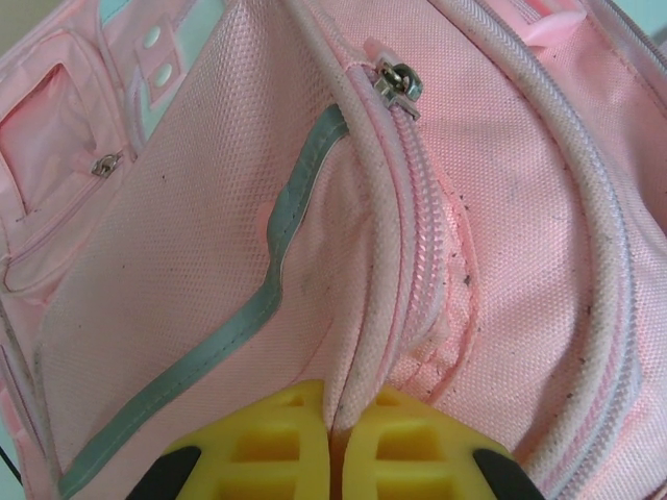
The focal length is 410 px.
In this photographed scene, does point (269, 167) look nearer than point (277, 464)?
No

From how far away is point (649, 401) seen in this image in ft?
0.314

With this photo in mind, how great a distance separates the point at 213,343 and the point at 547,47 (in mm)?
160

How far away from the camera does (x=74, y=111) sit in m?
0.241

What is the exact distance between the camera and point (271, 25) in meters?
0.110

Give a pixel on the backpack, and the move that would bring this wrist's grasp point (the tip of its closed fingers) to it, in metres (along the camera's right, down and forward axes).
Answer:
[187, 207], offset (-0.049, -0.049, 0.043)

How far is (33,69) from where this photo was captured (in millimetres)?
259

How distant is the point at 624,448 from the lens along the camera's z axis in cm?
9.3

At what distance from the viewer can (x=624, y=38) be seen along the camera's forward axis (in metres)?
0.147

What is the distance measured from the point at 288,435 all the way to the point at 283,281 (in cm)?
4.9

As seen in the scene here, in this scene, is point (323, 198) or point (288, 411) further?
point (323, 198)

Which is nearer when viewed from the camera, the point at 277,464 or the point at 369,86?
the point at 277,464

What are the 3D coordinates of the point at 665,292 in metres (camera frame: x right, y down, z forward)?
(0.083, 0.010, 0.102)

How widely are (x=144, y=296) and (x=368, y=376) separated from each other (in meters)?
0.108

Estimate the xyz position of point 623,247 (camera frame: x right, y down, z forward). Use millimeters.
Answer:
(65, -1, 91)

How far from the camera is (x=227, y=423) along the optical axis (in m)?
0.072

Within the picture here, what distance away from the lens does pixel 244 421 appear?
73 millimetres

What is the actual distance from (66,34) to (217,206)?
0.217 metres
